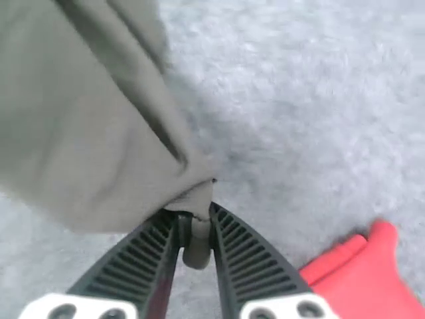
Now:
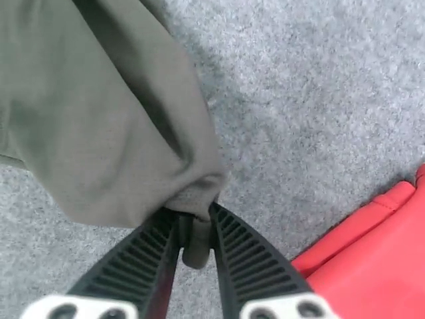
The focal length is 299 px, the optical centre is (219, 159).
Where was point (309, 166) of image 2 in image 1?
[284, 215]
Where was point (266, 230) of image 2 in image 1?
hidden
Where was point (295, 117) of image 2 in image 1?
[276, 174]
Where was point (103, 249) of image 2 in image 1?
hidden
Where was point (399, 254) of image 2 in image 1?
[352, 296]
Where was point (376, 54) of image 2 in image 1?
[342, 130]
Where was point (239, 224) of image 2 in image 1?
on the gripper
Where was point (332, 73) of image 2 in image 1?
[307, 141]
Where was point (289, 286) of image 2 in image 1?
on the gripper
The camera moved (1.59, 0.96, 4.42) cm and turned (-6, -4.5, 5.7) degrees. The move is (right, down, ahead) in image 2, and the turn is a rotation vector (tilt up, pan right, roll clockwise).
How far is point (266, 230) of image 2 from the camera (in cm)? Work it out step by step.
In image 1: hidden, so can't triangulate
Depth ≈ 21.9 cm
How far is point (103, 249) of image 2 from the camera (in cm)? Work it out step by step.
In image 1: hidden, so can't triangulate
Depth ≈ 18.9 cm
